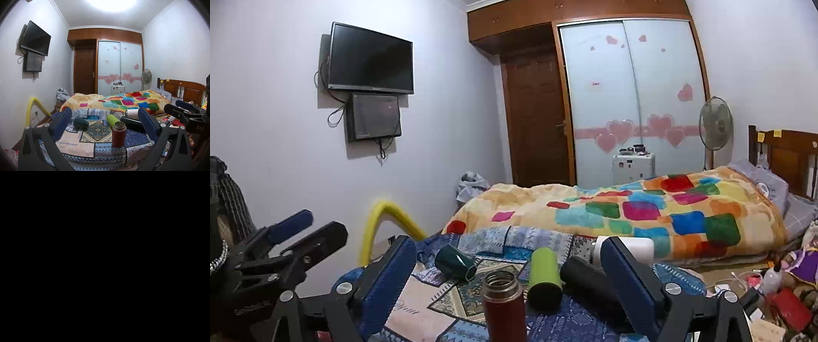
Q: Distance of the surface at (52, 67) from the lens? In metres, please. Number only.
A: 1.55
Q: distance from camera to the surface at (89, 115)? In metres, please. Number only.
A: 0.73
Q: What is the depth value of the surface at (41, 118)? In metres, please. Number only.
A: 1.05
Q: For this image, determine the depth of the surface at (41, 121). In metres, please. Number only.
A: 1.02
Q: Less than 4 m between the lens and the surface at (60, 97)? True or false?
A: true
